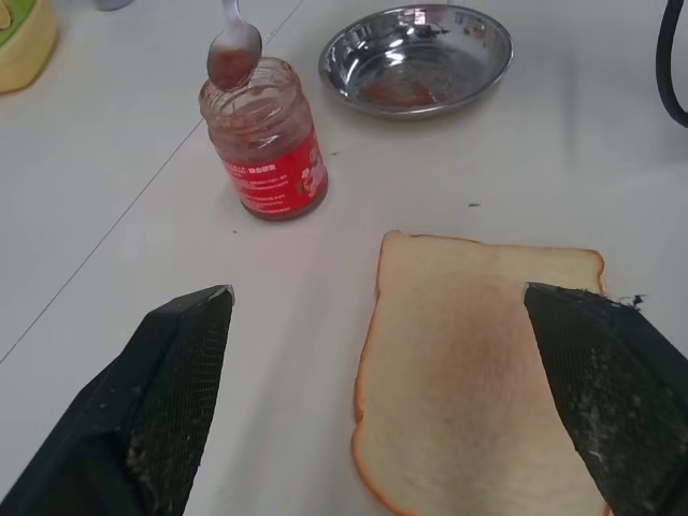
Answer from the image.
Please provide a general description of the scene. A slice of bread lies on a white tabletop between two dark gripper fingers. Behind it are a glass jar with a red label, a spoon holding a reddish substance, and a shiny metal bowl with some reddish residue inside. Part of a yellow and green object is visible in the upper left corner.
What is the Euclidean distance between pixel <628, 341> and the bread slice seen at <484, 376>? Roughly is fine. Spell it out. One hundred fourteen millimetres
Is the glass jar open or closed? The glass jar is open.
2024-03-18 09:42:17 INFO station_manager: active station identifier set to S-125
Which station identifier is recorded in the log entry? The recorded station identifier is S-125.
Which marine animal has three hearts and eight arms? The octopus
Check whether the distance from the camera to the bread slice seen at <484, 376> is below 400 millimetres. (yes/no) Yes
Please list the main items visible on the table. Bread slice, glass jar, spoon, metal bowl
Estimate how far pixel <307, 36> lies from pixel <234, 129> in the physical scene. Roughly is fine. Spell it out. Two hundred thirty-four millimetres
